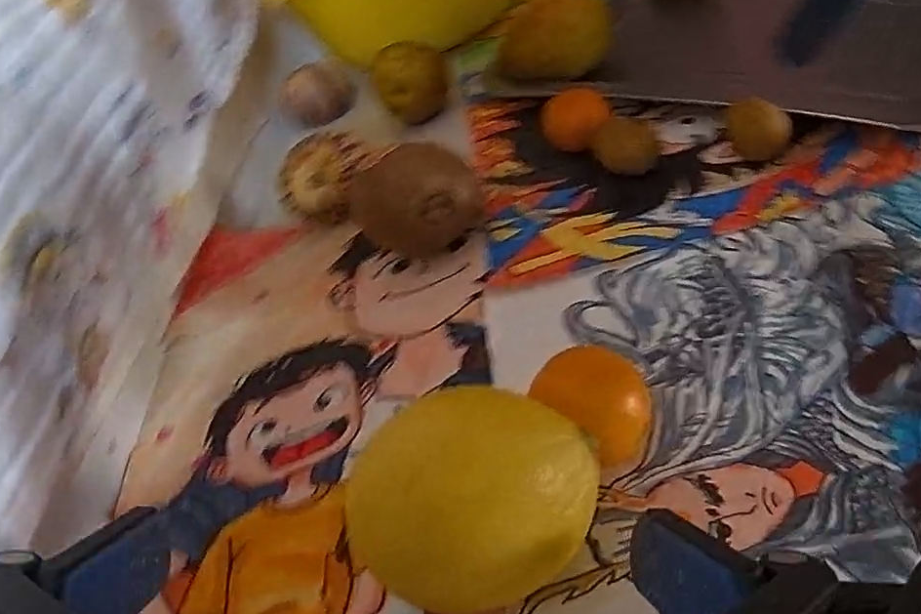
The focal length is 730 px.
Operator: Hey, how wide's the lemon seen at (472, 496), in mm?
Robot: 55 mm.
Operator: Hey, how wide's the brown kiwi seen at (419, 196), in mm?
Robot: 53 mm.
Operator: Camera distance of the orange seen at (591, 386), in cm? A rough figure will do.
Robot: 19 cm.
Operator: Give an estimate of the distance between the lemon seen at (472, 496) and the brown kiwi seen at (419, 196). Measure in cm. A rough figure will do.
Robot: 17 cm.
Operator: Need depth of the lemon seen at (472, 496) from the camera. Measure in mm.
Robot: 156 mm.
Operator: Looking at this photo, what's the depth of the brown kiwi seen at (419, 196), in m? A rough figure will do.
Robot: 0.29 m.
